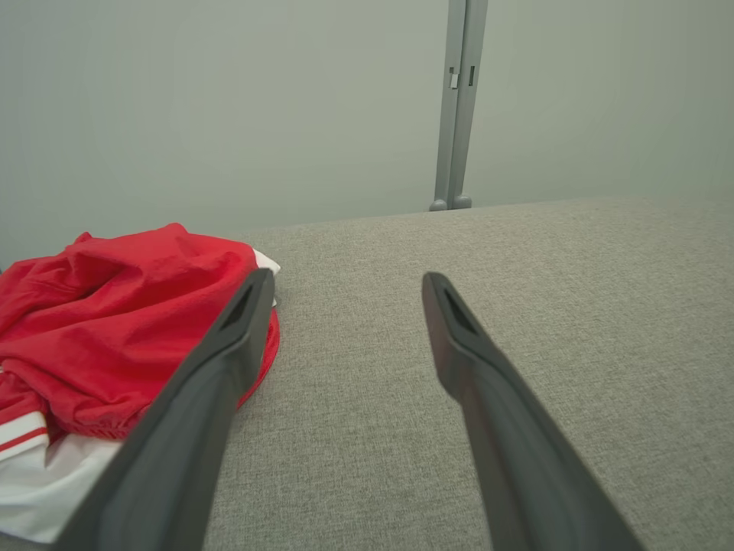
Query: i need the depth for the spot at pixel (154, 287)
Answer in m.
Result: It's 0.200 m away.
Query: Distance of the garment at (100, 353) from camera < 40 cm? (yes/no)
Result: Yes
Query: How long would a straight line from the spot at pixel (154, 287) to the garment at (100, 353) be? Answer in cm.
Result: approx 4.3 cm
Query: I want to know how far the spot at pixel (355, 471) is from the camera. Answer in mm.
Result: It's 200 mm away.
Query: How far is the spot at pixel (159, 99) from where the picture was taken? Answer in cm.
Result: 59.0 cm, roughly.
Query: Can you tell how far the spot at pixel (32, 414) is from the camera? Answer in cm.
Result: Around 15.7 cm.
